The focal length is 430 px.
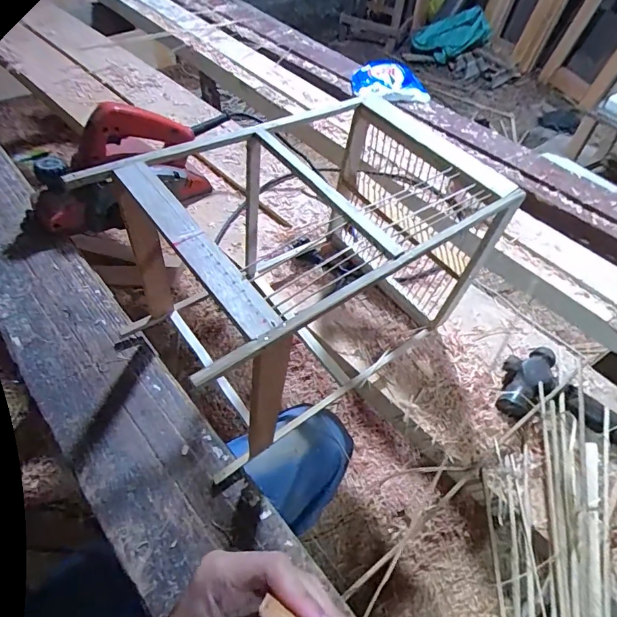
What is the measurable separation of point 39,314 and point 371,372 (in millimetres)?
410

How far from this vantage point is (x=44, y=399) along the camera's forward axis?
1.486 feet

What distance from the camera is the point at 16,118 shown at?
1.59 m

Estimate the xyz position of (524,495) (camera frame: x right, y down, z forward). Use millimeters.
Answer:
(229, 198, 451)

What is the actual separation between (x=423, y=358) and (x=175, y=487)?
331 millimetres

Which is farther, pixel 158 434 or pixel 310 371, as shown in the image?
pixel 310 371

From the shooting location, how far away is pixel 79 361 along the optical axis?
485 mm

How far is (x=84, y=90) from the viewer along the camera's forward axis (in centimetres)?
87.1

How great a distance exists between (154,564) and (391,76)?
1.08m

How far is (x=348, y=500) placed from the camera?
2.694ft

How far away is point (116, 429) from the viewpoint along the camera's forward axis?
44.0 centimetres

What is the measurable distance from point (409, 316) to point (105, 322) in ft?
1.29

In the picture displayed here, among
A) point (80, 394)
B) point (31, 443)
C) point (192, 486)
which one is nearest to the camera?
point (192, 486)

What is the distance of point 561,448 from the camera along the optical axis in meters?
0.47

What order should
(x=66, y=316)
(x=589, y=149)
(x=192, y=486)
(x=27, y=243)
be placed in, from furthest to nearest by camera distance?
(x=589, y=149), (x=27, y=243), (x=66, y=316), (x=192, y=486)

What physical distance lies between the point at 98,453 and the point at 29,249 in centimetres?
32.5

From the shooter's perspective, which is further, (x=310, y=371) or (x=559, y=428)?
(x=310, y=371)

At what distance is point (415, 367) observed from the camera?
54.6 centimetres

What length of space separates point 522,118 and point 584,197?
192.5 cm

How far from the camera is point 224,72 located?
3.237 feet

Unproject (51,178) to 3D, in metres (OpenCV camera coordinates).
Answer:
(-0.339, -0.171, 0.561)

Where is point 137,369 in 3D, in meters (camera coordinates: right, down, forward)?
(-0.196, 0.069, 0.489)

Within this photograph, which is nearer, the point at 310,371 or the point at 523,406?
the point at 523,406
